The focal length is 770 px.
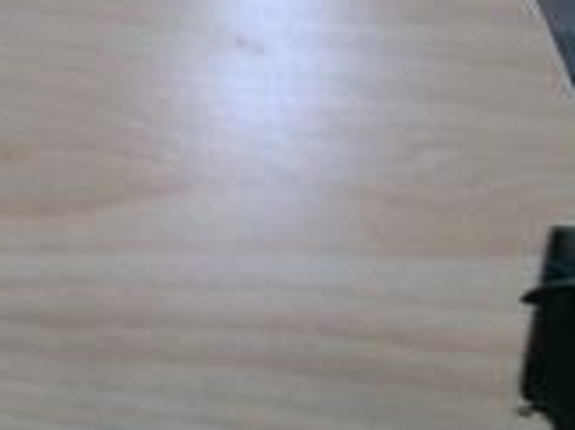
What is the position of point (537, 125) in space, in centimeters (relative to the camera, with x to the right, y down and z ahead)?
(6.7, -2.5, 23.3)

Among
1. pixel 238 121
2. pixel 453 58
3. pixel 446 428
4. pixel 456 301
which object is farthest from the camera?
pixel 453 58

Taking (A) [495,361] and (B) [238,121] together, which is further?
(B) [238,121]

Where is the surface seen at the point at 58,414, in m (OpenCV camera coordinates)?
(-0.041, 0.036, 0.134)

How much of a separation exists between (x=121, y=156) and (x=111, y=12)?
7.1cm

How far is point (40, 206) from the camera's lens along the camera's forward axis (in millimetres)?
169

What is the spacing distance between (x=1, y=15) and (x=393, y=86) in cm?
11.9

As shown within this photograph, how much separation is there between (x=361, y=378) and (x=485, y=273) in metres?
0.045

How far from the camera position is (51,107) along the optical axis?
19.6 cm

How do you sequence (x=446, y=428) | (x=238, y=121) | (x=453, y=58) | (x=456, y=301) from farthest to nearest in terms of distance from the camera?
(x=453, y=58)
(x=238, y=121)
(x=456, y=301)
(x=446, y=428)

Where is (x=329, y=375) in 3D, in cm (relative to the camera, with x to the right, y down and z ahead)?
(0.7, 3.1, 15.5)

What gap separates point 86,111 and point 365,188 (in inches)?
2.92

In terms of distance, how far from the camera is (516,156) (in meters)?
0.220

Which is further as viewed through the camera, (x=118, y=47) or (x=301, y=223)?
(x=118, y=47)

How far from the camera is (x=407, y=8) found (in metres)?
0.271

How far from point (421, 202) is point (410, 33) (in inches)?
3.22

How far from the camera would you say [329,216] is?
0.187 meters

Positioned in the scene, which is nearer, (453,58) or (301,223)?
(301,223)

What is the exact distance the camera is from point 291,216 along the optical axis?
18.5cm

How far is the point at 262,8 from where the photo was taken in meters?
0.254

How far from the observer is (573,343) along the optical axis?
8.9 centimetres

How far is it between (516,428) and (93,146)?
4.38 inches

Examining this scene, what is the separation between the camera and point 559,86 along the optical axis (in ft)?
0.820
